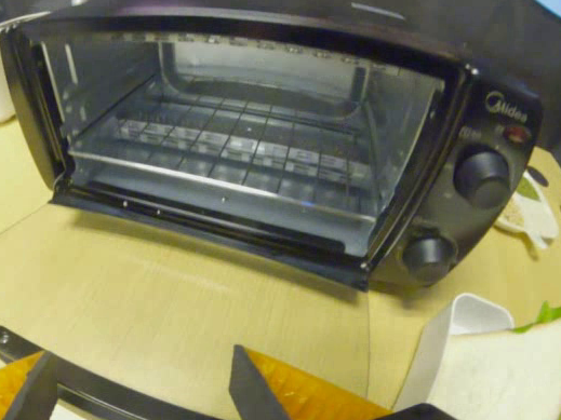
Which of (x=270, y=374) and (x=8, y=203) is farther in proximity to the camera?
(x=8, y=203)

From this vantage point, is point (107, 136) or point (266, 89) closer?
point (107, 136)

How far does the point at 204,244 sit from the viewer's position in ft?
0.849

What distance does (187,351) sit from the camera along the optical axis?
0.197 m

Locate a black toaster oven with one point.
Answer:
(467, 139)

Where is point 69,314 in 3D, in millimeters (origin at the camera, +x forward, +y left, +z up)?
(196, 136, -83)

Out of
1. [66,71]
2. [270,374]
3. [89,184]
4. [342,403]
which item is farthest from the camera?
[89,184]

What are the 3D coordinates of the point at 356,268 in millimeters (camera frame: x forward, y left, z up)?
(228, -51, -42)

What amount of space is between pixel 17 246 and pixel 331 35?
28.0cm

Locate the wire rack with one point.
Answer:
(241, 145)

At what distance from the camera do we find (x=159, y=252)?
0.811 ft

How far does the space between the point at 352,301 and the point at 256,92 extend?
10.42 inches

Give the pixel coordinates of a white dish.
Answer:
(452,329)

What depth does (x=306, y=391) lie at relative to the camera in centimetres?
11.0

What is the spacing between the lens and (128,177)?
0.256m

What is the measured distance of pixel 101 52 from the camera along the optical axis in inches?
9.46

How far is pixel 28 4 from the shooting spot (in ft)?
1.776

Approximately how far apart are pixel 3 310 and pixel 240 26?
258mm

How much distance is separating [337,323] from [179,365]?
0.108 metres

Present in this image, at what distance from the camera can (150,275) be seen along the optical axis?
0.232 meters
